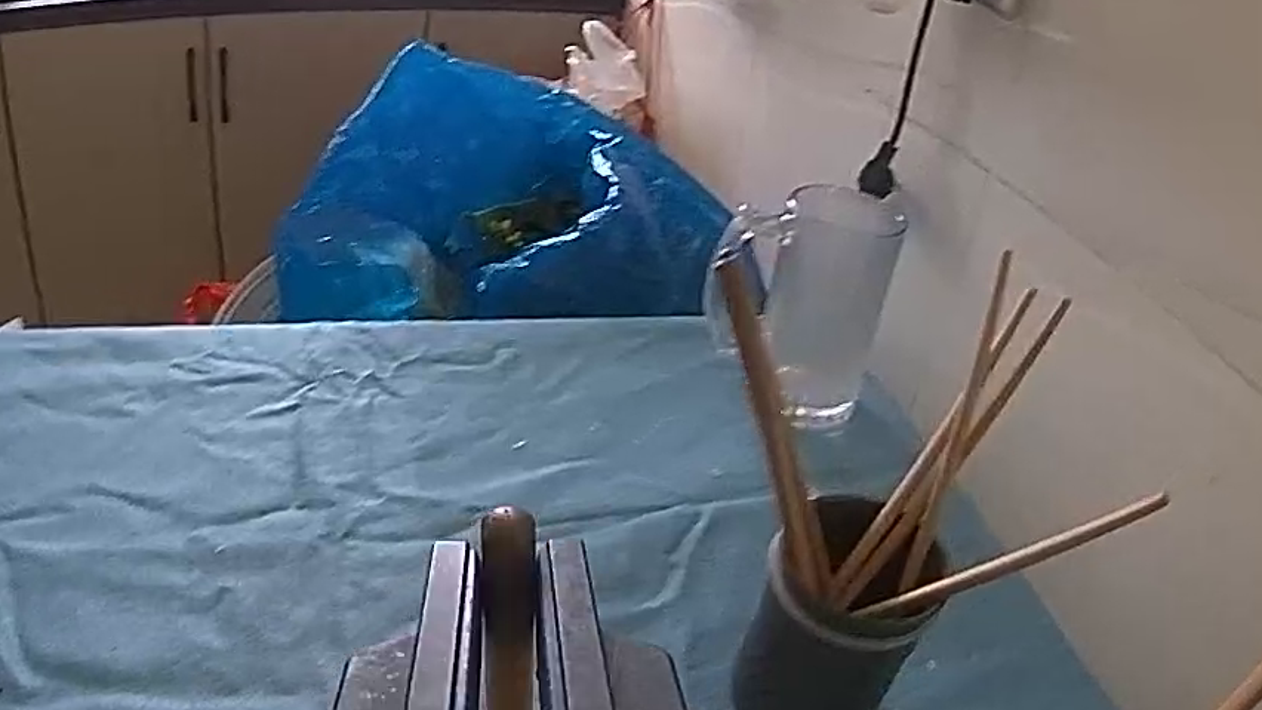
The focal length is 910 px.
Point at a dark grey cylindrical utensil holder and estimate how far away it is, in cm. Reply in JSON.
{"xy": [809, 675], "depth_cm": 35.7}
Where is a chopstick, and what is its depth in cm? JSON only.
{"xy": [768, 406], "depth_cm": 36.2}
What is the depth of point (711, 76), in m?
1.18
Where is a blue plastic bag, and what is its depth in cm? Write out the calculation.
Pixel: (455, 153)
Edge pixels: (309, 183), (691, 177)
Apparent span = sqrt((691 - 309)^2 + (183 - 177)^2) = 382 px
True span ≈ 38.2 cm
Distance = focal length * true span / apparent span = 910 * 38.2 / 382 = 91.0 cm
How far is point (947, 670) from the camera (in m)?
0.43
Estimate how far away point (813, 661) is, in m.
0.35
